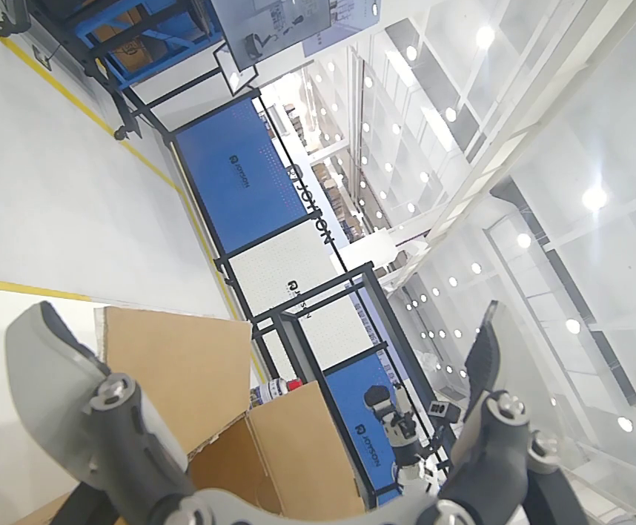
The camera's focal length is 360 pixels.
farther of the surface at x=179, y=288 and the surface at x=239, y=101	surface at x=239, y=101
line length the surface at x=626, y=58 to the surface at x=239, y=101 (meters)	4.7
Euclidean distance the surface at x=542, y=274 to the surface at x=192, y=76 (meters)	6.0
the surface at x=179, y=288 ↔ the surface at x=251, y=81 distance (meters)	2.3
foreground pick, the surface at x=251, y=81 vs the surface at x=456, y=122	surface at x=251, y=81
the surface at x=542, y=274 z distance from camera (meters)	6.0
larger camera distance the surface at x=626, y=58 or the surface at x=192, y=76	surface at x=626, y=58
